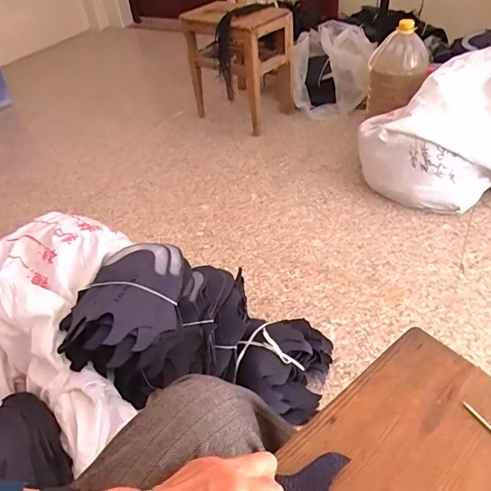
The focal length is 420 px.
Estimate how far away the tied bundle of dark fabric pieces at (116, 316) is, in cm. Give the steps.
Edge pixels: (138, 243), (138, 408)
Actual size ≈ 31.7 cm
Apparent size = 408 - 243 = 165 px
Depth = focal length · actual size / apparent size = 420 · 31.7 / 165 = 80.7 cm
